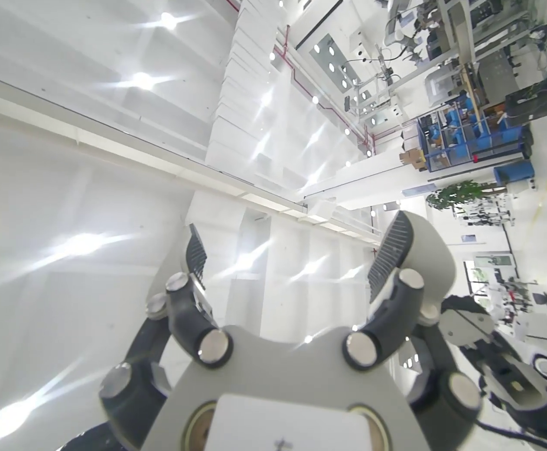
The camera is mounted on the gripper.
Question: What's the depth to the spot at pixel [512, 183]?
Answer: 3448 mm

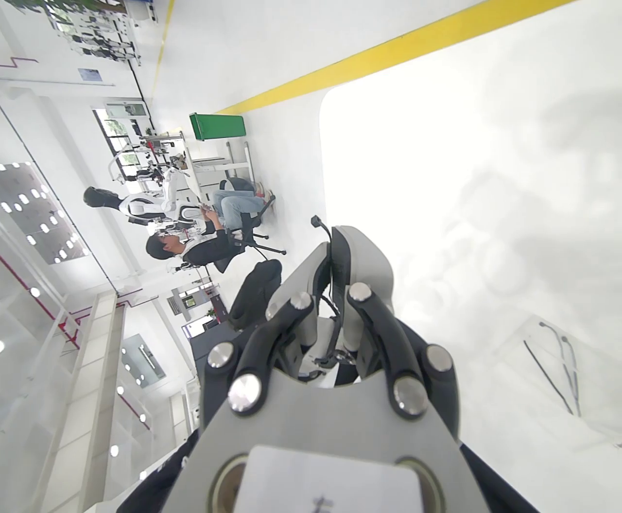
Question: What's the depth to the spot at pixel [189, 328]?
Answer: 5598 mm

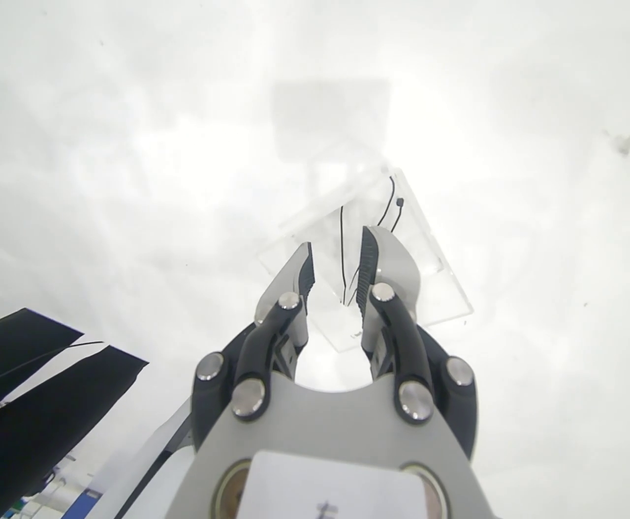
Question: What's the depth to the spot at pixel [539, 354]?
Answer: 179 mm

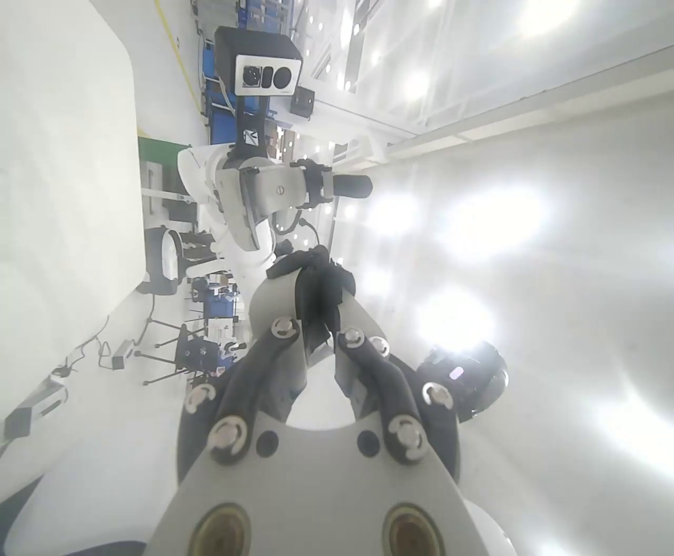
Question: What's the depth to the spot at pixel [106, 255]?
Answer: 427 mm

